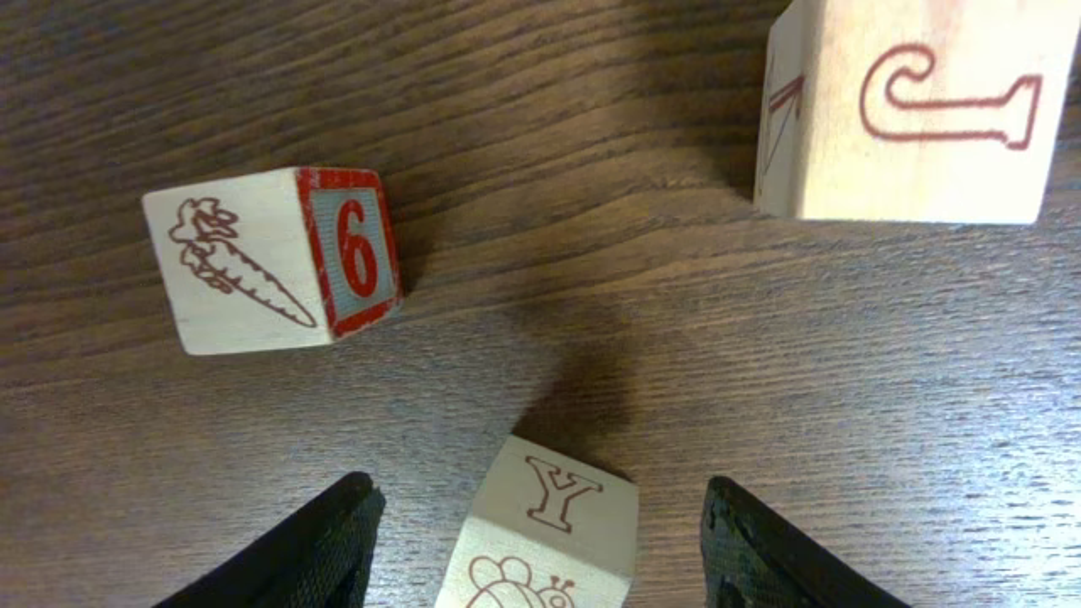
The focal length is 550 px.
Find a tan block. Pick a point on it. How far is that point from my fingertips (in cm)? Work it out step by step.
Where the fingertips would meet: pixel (534, 503), depth ≈ 9.5 cm
Tan block: pixel (546, 546), depth ≈ 9.3 cm
Ahead = object depth - fingertip depth = 9.3 - 9.5 = -0.2 cm
Right of the fingertips ≈ 0.2 cm
Down from the fingertips ≈ 0.7 cm
Distance = sqrt(ahead^2 + right^2 + down^2) = sqrt((-0.2)^2 + 0.2^2 + 0.7^2) = 0.8 cm
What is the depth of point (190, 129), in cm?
12.4
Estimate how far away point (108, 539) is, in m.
0.16
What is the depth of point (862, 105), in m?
0.07
